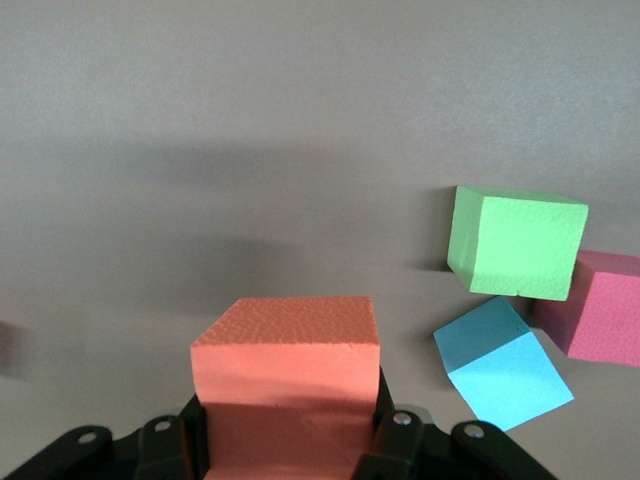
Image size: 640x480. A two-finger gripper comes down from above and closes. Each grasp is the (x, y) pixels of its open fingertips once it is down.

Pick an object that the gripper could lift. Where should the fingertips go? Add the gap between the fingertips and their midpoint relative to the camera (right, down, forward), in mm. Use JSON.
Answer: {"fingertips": [[492, 296], [524, 174]], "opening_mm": 85, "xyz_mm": [124, -2, 257]}

